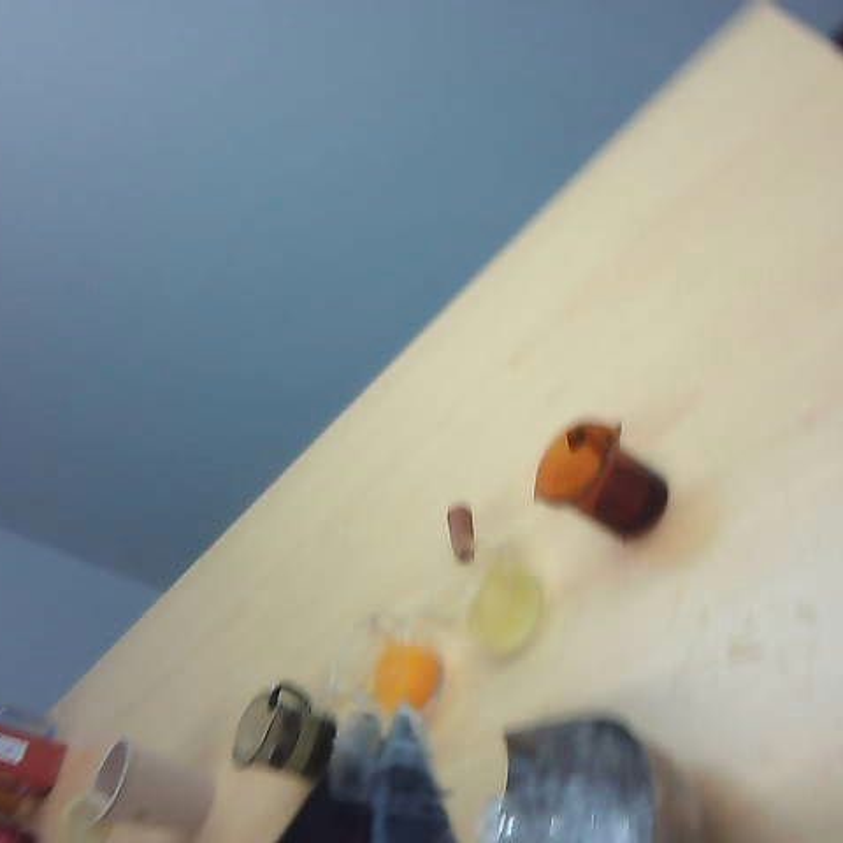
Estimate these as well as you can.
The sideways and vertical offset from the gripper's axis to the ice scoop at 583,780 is 0.065 metres to the right and 0.272 metres down.
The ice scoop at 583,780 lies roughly 0.333 metres from the fingertips.
